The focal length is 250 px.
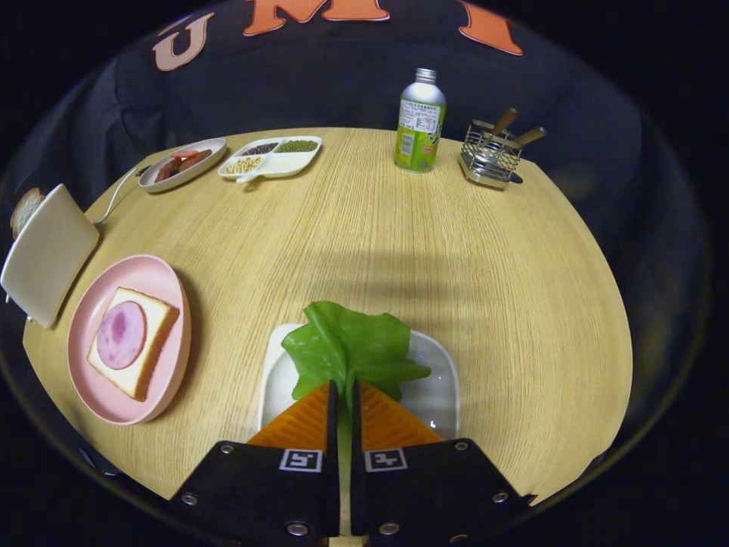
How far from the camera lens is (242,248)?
244 mm

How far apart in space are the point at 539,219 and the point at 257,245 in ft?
1.247

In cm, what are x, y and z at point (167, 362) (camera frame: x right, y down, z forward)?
(-16.8, 8.6, 15.1)

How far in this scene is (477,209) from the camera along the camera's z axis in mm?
293

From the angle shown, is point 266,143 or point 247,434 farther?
point 266,143

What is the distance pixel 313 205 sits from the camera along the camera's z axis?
289mm

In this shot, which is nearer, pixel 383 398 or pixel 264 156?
pixel 383 398

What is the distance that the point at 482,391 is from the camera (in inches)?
6.38

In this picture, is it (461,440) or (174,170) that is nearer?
(461,440)

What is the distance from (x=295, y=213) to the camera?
0.280 m

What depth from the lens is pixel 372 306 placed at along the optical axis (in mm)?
208

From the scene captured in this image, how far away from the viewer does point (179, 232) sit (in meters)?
0.261

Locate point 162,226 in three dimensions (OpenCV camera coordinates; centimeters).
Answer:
(-28.9, -8.3, 26.8)

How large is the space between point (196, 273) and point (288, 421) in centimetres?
21.1

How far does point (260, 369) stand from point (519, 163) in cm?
61.7

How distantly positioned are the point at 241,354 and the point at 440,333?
6.44 inches

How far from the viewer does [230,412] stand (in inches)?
5.58
